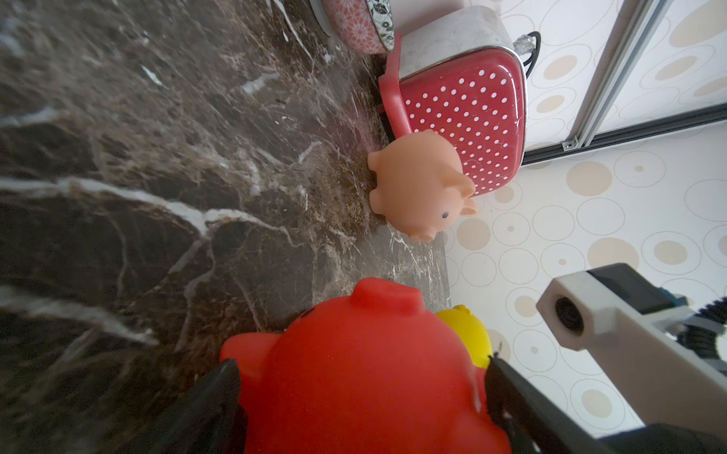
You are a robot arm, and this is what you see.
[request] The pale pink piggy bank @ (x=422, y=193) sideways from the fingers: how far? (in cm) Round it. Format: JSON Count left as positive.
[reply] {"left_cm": -7}
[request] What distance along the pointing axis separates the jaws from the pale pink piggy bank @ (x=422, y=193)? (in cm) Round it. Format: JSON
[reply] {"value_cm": 19}
